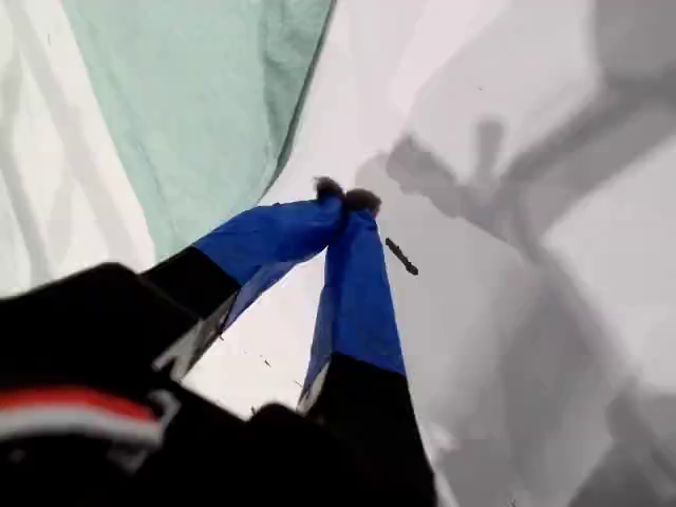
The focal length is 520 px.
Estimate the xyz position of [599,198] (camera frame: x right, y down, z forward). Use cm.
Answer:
(6.6, -1.4, 13.0)

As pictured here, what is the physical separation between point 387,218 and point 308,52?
0.063m

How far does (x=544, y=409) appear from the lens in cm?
15.0

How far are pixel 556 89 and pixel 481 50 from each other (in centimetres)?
2.4

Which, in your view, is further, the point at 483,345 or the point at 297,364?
the point at 297,364

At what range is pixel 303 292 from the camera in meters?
0.211

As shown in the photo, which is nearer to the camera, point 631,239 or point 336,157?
point 631,239

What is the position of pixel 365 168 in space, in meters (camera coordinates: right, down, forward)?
(0.011, -0.029, 0.175)

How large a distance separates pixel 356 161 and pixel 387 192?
0.053ft

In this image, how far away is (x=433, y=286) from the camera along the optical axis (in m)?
0.165

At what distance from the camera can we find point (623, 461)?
5.47 inches

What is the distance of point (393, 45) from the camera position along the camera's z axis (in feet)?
0.522

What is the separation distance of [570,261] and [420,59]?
72 millimetres

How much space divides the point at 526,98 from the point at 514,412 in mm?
90

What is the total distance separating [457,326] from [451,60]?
7.9cm

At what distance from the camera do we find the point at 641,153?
4.84 inches

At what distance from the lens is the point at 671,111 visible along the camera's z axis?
118mm

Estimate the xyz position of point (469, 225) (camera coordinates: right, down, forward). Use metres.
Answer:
(0.040, -0.008, 0.153)

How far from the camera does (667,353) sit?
128 mm

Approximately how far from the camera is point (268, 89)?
0.190 metres
